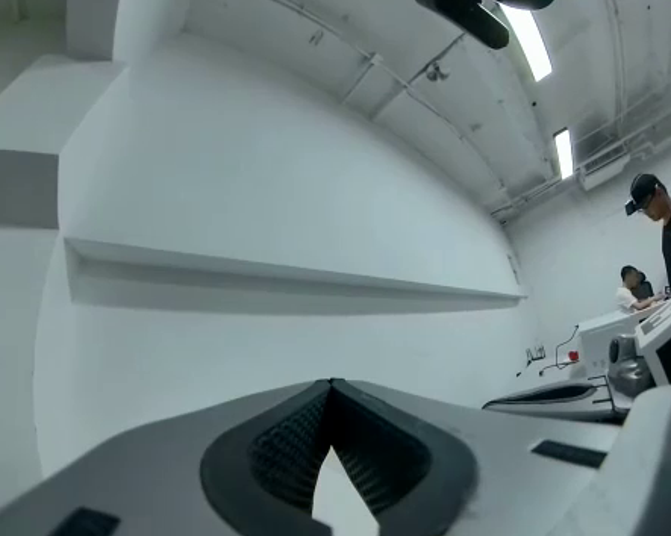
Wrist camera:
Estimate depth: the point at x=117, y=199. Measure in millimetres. 498
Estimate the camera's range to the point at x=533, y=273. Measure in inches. 140.6
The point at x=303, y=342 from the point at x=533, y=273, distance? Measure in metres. 4.708
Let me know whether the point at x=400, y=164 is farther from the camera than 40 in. Yes
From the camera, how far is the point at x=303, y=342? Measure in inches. 34.5
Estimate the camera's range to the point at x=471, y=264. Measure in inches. 76.5
